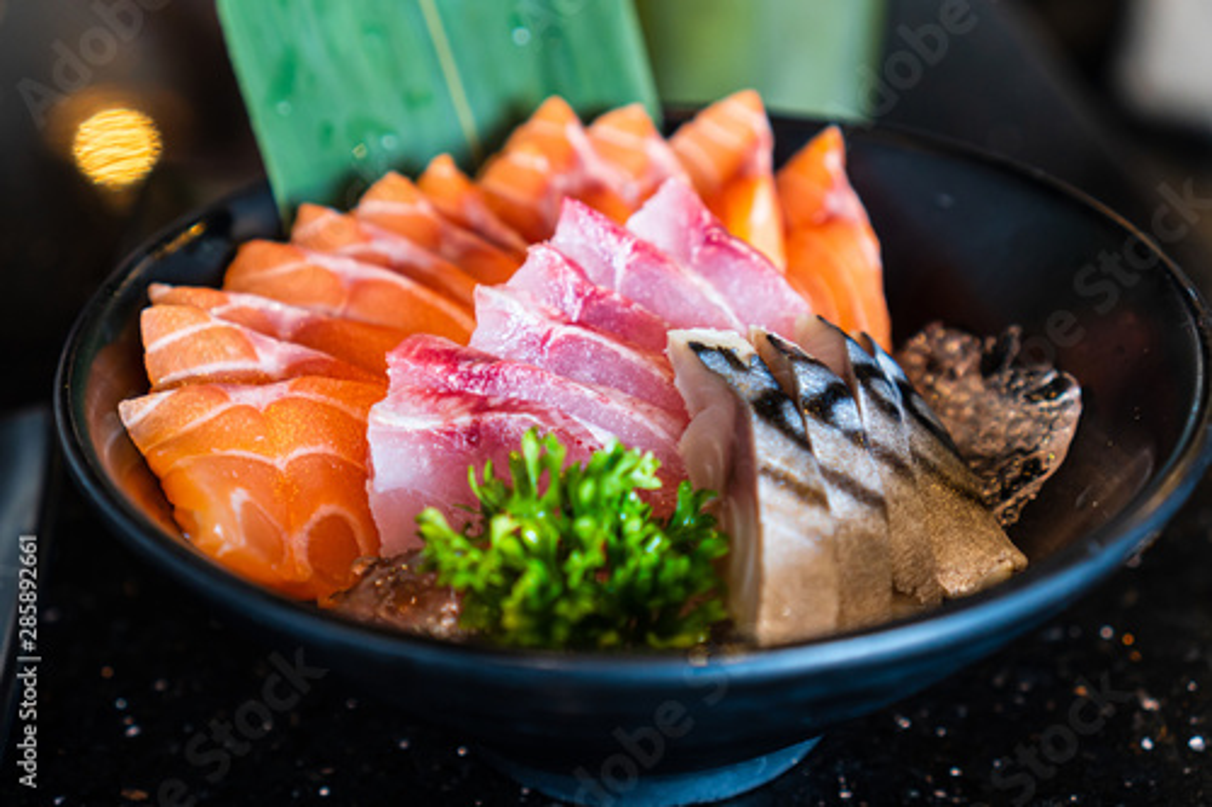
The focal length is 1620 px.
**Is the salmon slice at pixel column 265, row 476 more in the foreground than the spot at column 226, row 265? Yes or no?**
Yes

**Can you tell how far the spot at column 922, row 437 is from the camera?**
25.0 centimeters

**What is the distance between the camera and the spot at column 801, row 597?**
21.6 centimeters

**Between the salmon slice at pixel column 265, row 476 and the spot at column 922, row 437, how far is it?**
10.3 centimeters

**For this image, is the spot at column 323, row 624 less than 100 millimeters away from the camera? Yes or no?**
No

